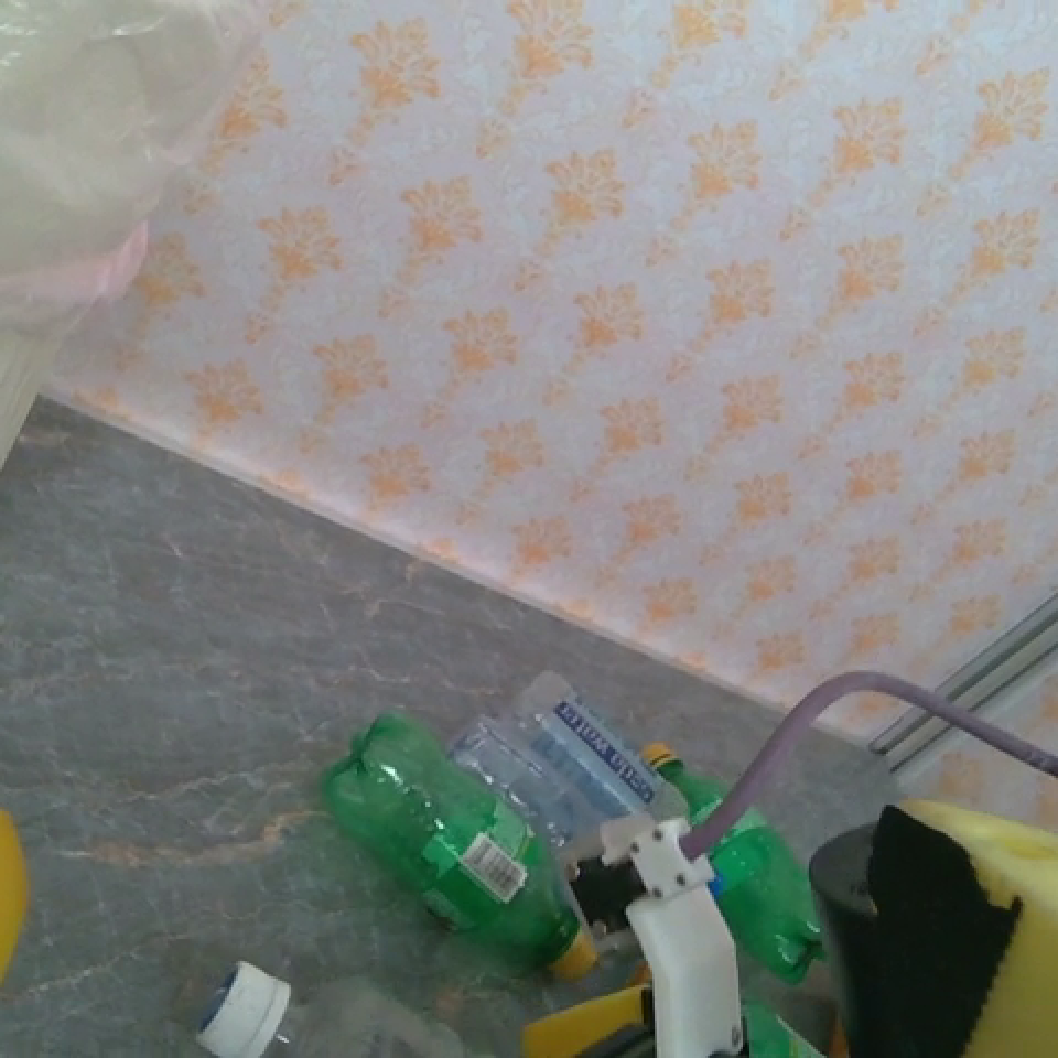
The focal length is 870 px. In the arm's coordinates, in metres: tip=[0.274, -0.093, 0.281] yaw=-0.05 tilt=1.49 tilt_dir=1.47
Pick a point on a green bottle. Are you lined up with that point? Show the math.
Green bottle: pixel (452, 836)
Going straight down, the gripper lands: below the picture
Offset right in the picture ≈ 0.142 m
Offset up in the picture ≈ 0.209 m
Picture right, in the arm's axes = (cos(yaw), sin(yaw)) = (cos(-0.05), sin(-0.05)) = (0.999, -0.050)
Picture up, in the arm's axes = (-sin(yaw), cos(yaw)) = (0.050, 0.999)
Move = offset right × picture right + offset up × picture up = 0.142 × (0.999, -0.050) + 0.209 × (0.050, 0.999) = (0.152, 0.202) m
New position = tip + move = (0.274, -0.093) + (0.152, 0.202) = (0.426, 0.109) m
Length of the move = √(0.152² + 0.202²) = 0.253 m
Lined up (within 0.02 m)? 0.253 ≥ 0.02, so no
